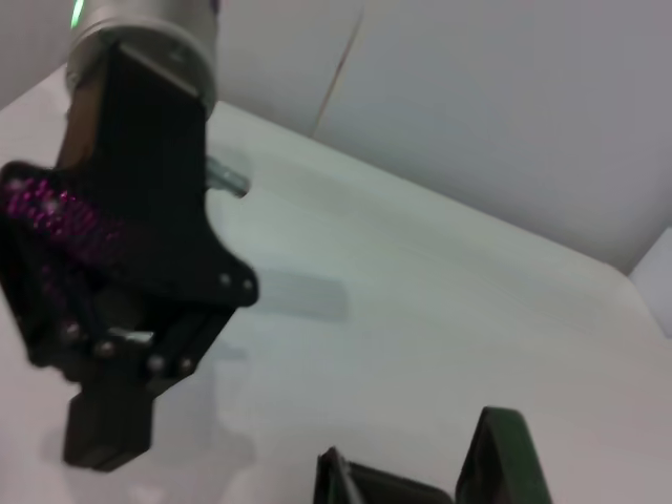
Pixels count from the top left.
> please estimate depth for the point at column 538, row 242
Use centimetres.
76 centimetres
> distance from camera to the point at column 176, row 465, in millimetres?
311 millimetres
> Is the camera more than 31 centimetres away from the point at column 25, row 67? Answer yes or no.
Yes
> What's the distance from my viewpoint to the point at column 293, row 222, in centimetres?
54 centimetres
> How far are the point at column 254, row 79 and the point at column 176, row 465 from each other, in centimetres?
44 centimetres
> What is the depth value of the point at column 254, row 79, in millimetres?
649 millimetres
